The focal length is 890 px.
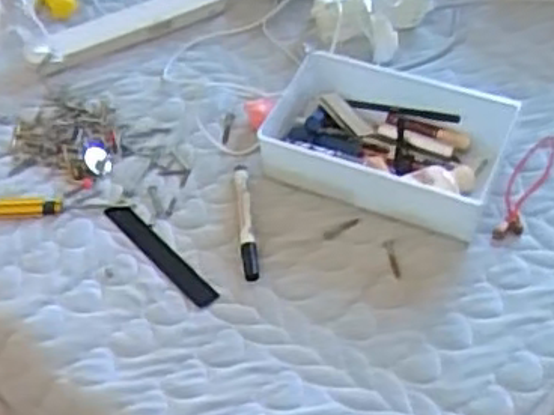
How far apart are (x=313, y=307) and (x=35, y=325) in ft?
0.810

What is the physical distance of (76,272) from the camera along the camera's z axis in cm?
81.4

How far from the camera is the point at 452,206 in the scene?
82.9cm

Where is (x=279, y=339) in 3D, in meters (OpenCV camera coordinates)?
(0.001, 0.114, 0.771)

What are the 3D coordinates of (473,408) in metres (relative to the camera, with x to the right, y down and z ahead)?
(0.156, 0.160, 0.726)

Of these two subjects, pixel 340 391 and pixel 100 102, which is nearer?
pixel 340 391

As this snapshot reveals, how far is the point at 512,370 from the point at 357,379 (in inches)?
5.00

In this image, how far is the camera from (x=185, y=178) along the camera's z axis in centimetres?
88.9

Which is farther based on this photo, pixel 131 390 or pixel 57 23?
pixel 57 23

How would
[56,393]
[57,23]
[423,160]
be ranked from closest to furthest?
[56,393], [423,160], [57,23]

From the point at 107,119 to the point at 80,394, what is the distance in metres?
0.332

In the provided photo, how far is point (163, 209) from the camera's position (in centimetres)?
86.6

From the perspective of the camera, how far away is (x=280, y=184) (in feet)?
2.867

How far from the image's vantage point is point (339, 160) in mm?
852

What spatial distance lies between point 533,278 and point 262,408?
0.904 feet

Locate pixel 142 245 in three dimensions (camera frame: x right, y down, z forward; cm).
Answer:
(-12.9, 3.7, 83.9)

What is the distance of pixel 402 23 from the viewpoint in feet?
3.348

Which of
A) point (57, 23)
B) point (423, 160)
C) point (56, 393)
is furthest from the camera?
point (57, 23)

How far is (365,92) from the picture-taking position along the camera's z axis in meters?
0.931

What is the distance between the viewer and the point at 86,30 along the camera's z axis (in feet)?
3.296

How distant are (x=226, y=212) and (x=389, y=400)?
24.0 centimetres

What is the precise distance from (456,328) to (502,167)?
20.8 centimetres
